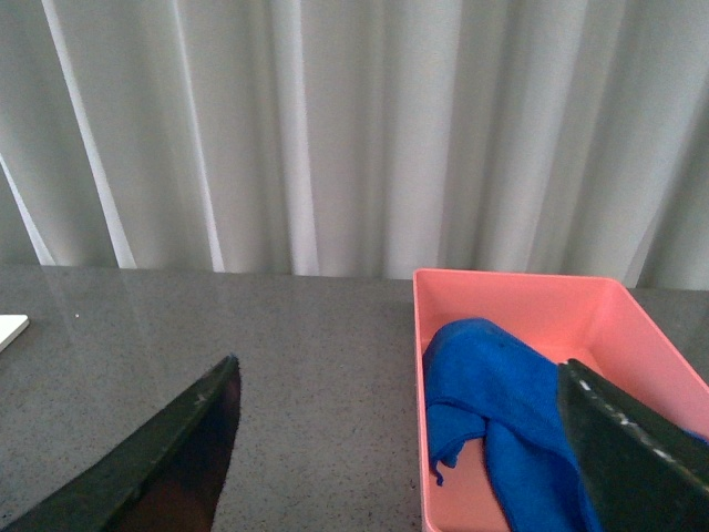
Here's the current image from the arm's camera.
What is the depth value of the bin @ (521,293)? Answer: roughly 55.9 centimeters
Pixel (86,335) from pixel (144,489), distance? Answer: roughly 64.1 centimeters
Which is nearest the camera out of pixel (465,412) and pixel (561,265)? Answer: pixel (465,412)
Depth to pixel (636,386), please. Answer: roughly 47.9 centimeters
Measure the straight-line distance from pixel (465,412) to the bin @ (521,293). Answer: roughly 19.8 centimeters
